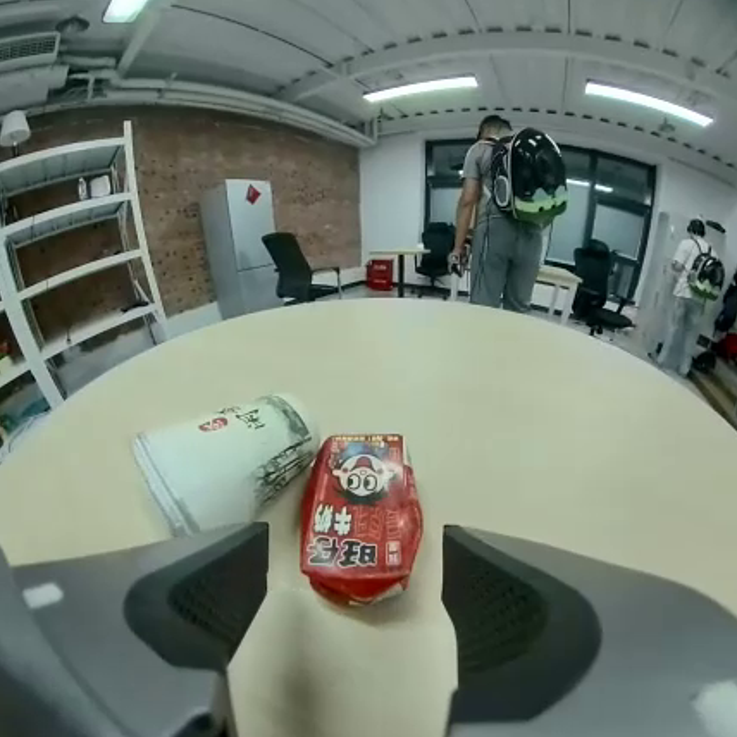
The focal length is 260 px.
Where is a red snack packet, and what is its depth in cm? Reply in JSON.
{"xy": [359, 517], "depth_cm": 12.3}
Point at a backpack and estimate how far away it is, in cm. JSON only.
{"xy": [501, 186], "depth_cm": 97.0}
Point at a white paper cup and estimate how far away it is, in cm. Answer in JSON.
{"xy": [226, 462], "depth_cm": 12.4}
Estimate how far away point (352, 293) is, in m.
4.188
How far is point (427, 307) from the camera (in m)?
0.548
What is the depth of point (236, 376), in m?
0.313
